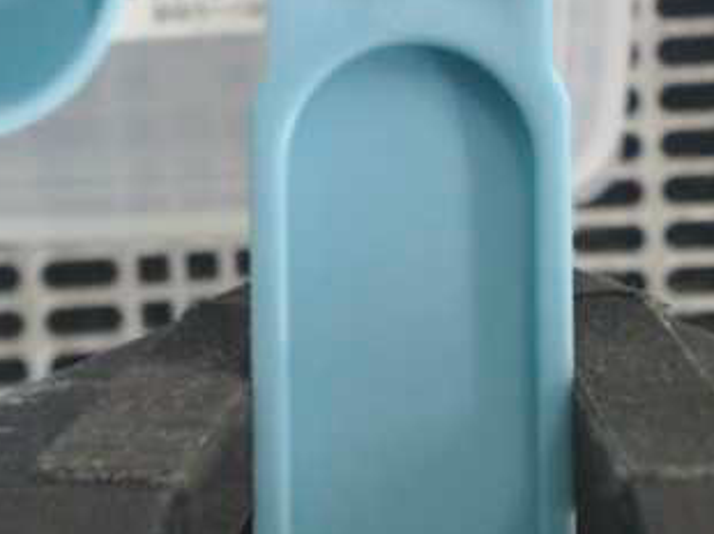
* **sensor-to-spot at x=120, y=258 distance:** 0.453 m
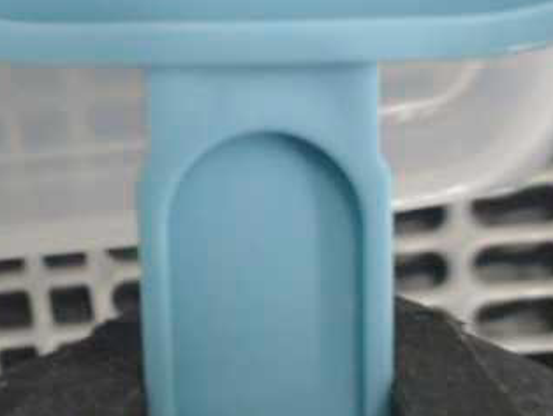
* **sensor-to-spot at x=546, y=260 distance:** 0.277 m
